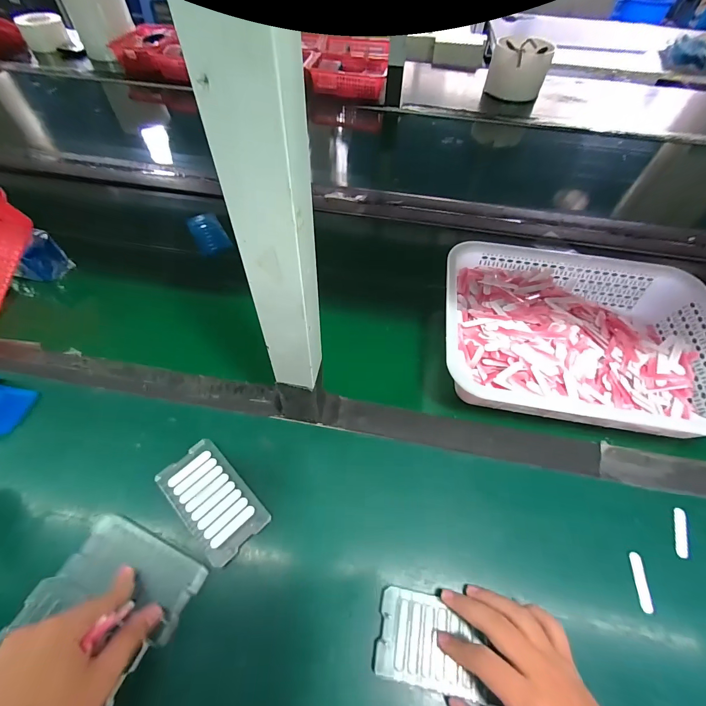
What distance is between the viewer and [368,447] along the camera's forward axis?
46.4cm

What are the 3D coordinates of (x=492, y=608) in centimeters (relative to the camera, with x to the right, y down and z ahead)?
(12.5, 22.8, 31.1)

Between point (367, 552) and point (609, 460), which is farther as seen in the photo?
point (609, 460)

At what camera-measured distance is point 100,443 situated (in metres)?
0.419

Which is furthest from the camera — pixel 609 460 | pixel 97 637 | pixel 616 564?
pixel 609 460

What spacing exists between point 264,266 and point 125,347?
5.224 feet

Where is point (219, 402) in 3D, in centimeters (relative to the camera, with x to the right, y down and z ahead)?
(-17.4, 6.5, 45.5)

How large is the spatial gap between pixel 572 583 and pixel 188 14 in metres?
0.515

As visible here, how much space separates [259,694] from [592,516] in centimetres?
37.9

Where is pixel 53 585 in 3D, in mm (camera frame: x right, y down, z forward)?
(-286, 221, 333)

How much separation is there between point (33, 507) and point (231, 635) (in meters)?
0.257

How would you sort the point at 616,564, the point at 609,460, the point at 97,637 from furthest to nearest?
the point at 609,460 → the point at 616,564 → the point at 97,637

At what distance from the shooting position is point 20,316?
62.6cm

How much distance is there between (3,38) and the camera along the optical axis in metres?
1.130

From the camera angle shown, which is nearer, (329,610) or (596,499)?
(329,610)

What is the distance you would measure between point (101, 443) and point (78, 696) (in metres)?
0.244

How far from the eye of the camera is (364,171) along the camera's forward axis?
118.3cm

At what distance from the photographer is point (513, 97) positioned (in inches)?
39.27

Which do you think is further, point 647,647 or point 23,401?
point 23,401

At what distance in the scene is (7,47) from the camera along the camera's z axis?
114.2 centimetres

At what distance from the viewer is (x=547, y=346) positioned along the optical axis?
437 mm

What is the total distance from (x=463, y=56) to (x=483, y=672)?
5.421 feet

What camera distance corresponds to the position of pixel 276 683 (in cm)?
31.0
